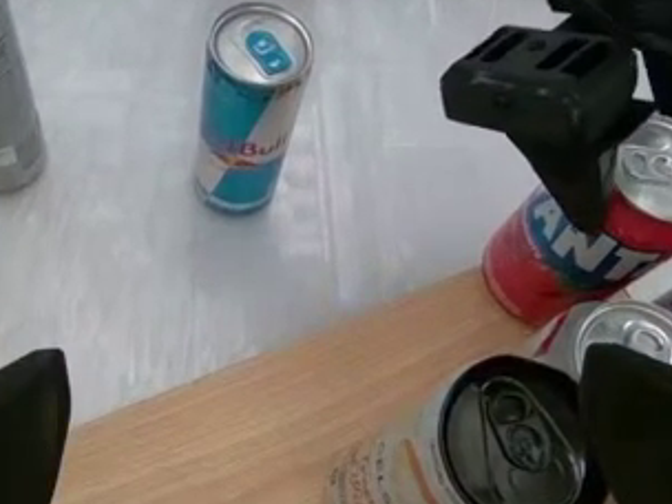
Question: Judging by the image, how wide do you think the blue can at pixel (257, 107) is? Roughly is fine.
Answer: 5cm

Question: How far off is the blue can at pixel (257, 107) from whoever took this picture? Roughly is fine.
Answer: 35cm

